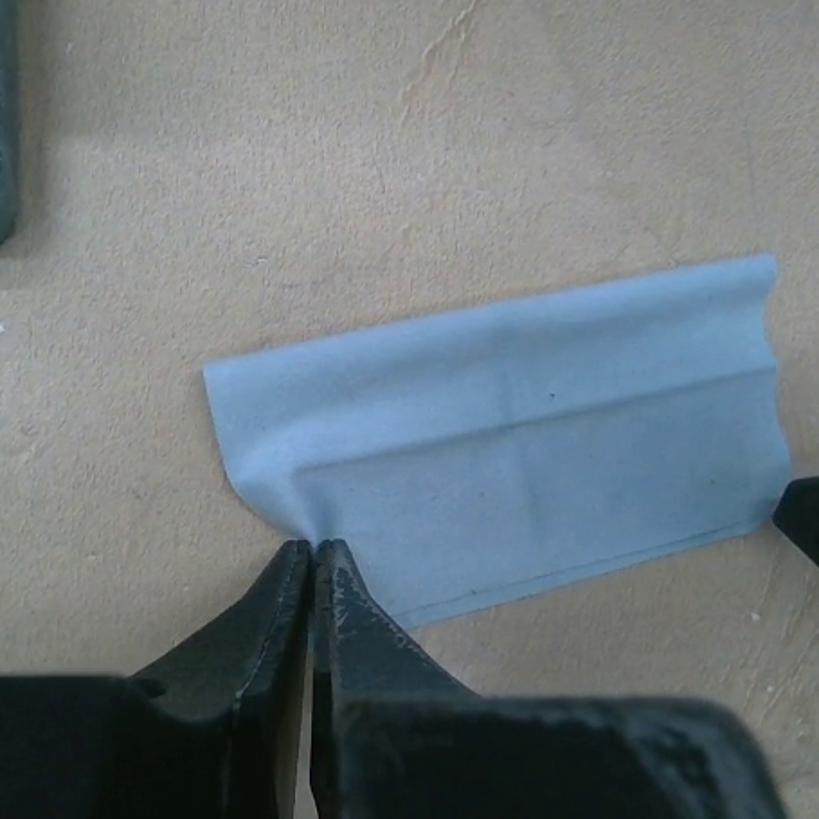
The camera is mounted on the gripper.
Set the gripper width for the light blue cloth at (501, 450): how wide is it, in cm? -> approx. 6.7 centimetres
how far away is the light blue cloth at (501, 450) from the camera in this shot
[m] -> approx. 0.161 metres
